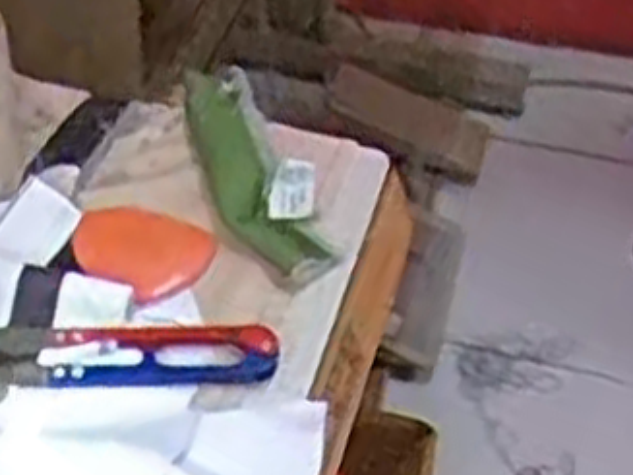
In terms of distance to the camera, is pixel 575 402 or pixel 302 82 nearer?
pixel 575 402

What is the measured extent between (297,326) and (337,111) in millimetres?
1423

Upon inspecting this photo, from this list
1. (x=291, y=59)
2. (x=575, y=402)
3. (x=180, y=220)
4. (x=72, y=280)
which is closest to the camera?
(x=72, y=280)

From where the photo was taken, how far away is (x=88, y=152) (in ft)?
1.837

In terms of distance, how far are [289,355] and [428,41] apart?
5.023ft

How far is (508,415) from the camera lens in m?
1.495

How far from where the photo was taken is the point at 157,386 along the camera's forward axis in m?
0.460

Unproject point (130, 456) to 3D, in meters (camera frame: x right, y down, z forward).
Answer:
(-0.059, 0.069, 0.432)

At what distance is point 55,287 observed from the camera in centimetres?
47.8

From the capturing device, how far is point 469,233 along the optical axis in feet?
5.503

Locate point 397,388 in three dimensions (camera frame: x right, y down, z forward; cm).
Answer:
(9.0, 16.7, 151.5)

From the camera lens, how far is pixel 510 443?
1459mm

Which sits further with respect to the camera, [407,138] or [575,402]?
[407,138]

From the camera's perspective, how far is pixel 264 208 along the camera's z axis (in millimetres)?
543

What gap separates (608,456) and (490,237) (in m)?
0.336

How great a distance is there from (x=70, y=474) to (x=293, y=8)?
1.375 metres

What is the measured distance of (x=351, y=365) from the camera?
50.0cm

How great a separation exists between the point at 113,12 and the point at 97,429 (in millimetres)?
656

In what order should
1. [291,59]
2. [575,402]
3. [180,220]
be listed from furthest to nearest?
[291,59] > [575,402] > [180,220]

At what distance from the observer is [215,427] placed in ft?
1.482

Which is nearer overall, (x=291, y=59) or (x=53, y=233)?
(x=53, y=233)

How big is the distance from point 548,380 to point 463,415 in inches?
4.77

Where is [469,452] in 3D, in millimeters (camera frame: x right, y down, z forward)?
(161, 226, 1445)
